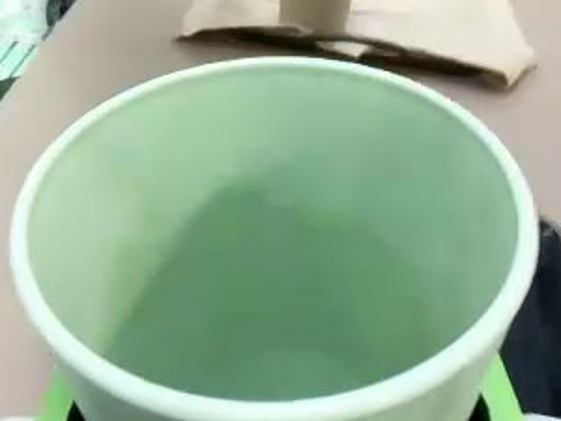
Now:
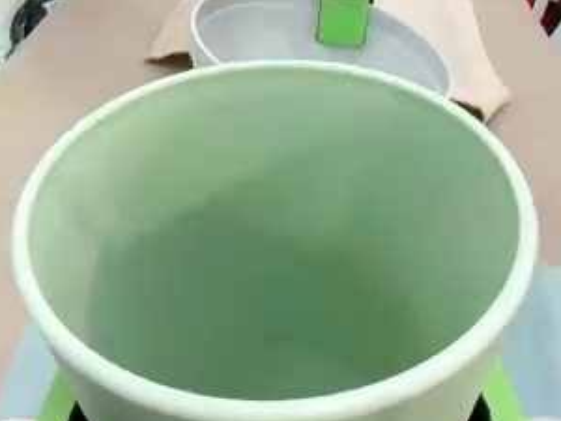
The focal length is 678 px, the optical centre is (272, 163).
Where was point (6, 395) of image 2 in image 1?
[51, 371]
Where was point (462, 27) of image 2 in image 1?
out of view
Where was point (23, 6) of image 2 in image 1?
out of view
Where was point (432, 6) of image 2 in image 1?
out of view
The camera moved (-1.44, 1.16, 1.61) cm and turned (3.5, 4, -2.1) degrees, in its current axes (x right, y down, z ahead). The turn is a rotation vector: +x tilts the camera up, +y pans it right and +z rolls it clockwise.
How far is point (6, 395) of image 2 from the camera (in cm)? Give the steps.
Same point in image 1: (51, 371)
Lens distortion: too large to triangulate
Depth by eye: about 32.6 cm
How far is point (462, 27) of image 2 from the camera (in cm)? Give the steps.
Same point in image 1: out of view, so can't triangulate
Depth by eye: about 78.1 cm
